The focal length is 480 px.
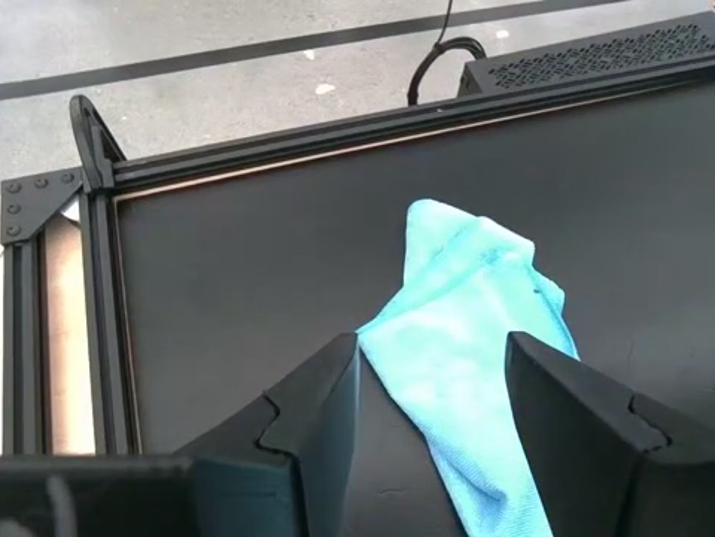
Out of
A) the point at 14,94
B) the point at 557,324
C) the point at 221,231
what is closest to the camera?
the point at 557,324

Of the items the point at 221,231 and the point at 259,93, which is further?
the point at 259,93

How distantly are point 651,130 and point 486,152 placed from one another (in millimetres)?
182

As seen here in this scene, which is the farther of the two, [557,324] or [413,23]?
[413,23]

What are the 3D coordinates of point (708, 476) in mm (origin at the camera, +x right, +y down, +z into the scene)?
(35, 21, 46)

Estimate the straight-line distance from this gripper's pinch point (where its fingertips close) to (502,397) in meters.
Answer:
0.250

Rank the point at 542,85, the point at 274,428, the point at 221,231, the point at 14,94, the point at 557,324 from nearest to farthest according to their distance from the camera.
the point at 274,428
the point at 557,324
the point at 221,231
the point at 542,85
the point at 14,94

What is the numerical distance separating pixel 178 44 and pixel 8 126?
1.979 feet

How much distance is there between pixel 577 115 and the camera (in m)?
0.485

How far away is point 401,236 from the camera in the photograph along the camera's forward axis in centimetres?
41.7

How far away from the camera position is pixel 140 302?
0.390 m

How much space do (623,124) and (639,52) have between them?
0.584 metres

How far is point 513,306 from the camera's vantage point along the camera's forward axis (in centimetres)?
36.5

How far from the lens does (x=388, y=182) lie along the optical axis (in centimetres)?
44.3

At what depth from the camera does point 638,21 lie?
184.7 centimetres

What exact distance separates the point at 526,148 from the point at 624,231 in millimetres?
122

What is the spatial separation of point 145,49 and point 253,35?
14.94 inches

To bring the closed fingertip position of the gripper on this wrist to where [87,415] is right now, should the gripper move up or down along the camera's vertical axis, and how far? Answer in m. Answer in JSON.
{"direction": "down", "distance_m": 0.082}

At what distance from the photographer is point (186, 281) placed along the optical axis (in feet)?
1.305

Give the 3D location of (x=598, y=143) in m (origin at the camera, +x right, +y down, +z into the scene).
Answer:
(0.242, -0.125, 0.468)

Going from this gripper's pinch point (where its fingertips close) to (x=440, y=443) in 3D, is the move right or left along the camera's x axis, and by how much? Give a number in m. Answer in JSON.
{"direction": "right", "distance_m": 0.038}

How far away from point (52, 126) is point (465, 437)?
172.7 centimetres

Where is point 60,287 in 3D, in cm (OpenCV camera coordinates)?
(-23.0, 1.5, 38.9)

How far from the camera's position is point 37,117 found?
1598 mm

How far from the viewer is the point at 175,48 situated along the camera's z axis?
174.9 centimetres

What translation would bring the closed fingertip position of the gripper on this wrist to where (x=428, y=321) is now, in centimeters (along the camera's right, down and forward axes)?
(3.7, 2.0, 25.7)
